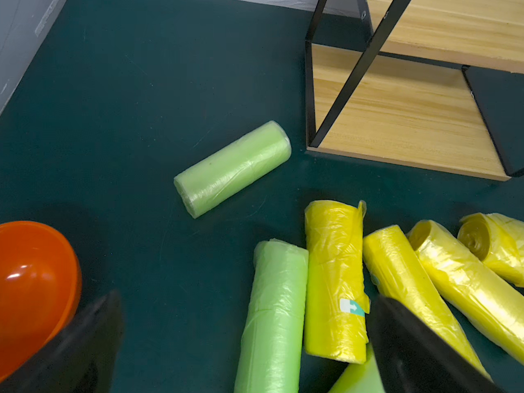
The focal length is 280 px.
end effector lateral offset to the light green roll seen at (253, 155) ... right by 6 millimetres
end effector lateral offset to the outermost yellow roll seen at (338, 302) ... right by 79 millimetres
the light green roll seen at (253, 155) distance along gripper axis ... 218 millimetres
